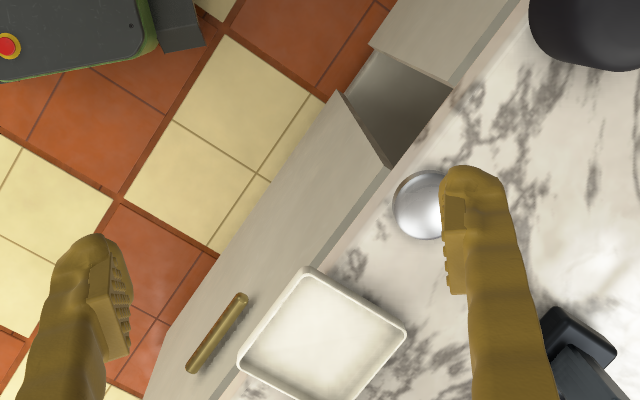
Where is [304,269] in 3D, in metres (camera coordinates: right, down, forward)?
(-0.015, 0.068, 0.538)

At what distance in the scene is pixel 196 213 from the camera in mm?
1414

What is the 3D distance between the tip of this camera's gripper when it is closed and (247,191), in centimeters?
124.3

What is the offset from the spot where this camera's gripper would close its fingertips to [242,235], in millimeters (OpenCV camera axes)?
(-165, 70, 1083)

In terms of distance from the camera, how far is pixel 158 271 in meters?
1.462

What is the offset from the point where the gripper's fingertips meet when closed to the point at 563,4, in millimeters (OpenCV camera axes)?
(197, -160, 248)

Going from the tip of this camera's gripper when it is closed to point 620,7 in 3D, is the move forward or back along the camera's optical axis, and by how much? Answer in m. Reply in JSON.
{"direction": "forward", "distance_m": 0.230}

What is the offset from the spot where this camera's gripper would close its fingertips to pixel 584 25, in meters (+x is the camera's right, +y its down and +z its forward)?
(0.207, -0.140, 0.237)

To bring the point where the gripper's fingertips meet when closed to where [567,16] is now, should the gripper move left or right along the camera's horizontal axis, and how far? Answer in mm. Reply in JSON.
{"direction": "right", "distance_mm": 198}

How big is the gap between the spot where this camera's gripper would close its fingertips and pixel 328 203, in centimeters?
60.3

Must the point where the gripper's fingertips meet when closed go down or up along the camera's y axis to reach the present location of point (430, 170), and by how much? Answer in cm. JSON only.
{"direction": "up", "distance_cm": 3.9}

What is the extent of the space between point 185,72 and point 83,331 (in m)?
1.247

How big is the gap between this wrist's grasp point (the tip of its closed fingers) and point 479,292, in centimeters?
7.7

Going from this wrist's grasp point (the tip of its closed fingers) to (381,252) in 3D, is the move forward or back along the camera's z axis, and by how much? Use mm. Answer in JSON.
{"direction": "forward", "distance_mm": 378}

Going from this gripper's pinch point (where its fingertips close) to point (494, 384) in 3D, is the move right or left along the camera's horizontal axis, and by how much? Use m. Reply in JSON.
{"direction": "right", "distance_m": 0.037}

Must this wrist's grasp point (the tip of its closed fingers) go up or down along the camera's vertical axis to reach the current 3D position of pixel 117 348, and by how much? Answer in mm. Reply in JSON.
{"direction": "down", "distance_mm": 26}

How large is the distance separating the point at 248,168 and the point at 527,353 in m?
1.315

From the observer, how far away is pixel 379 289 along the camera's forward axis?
0.564 m

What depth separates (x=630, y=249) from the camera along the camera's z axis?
0.566 meters
